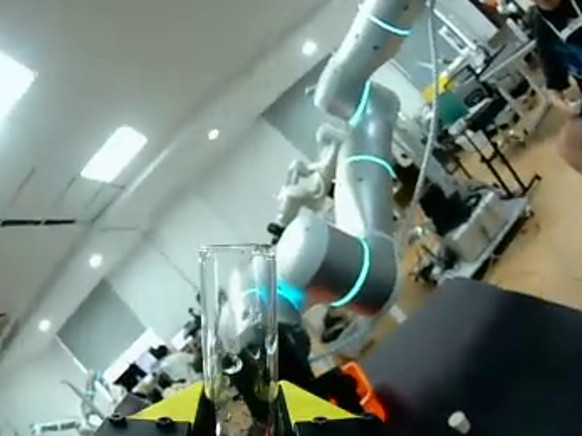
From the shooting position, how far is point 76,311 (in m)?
5.217

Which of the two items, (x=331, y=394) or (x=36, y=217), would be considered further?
(x=36, y=217)

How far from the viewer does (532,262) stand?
164.7 centimetres

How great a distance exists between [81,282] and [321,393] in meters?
5.211

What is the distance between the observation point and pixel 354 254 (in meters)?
0.464

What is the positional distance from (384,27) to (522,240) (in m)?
1.911

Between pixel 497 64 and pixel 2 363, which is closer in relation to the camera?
pixel 497 64

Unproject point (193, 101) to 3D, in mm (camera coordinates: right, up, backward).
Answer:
(-987, 1249, -3525)

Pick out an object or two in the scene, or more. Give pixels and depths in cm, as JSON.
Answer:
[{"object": "test tube", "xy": [239, 336], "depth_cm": 9.8}]

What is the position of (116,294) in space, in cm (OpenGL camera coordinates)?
(-286.5, -124.0, -528.9)

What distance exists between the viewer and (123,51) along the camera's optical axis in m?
2.027

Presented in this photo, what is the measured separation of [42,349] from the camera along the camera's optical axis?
4696mm

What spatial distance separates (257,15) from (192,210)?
3.145m

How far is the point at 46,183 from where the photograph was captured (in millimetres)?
2323

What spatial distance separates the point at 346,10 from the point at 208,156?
2.968 m

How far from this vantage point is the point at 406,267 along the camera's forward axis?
324.3 centimetres

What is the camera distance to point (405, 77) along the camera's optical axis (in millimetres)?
5423

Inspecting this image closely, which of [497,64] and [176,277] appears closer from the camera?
[497,64]
